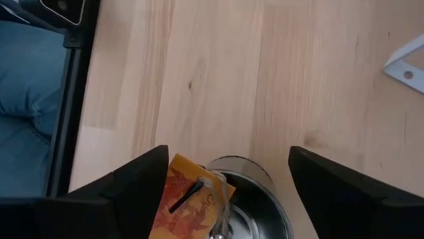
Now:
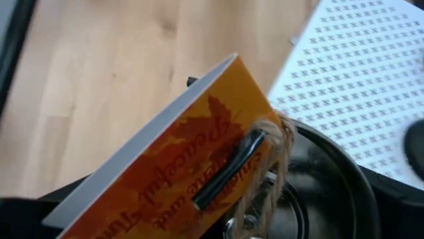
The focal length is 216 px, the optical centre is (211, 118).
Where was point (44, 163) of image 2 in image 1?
[151, 28]
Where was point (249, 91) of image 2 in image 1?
moved
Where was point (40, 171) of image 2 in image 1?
[147, 38]
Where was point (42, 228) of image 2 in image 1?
on the gripper
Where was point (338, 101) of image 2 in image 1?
out of view
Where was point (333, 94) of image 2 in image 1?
out of view
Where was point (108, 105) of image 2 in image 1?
out of view
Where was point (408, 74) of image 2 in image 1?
out of view
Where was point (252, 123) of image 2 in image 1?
moved
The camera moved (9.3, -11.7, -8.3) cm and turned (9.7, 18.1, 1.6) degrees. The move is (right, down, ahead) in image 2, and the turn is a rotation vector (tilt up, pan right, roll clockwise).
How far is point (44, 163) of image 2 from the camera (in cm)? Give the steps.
Same point in image 1: (151, 28)
Lens distortion: small
Corrected for the turn = (151, 28) rotated by (-9.7, -18.1, -1.6) degrees = (71, 61)
Parallax in y = 61 - 163 = -102 px
Pixels from centre = 61 - 118 = -57 px
Depth = (focal length × move down - pixels from centre × move ahead) / parallax = (216 × (-11.7) - (-57) × (-8.3)) / (-102) = (-2527.2 - 473.1) / (-102) = -3000.3 / (-102) = 29.4 cm
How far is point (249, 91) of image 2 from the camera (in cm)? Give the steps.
Same point in image 1: it moved, so can't triangulate
Depth by eye ≈ 6.4 cm
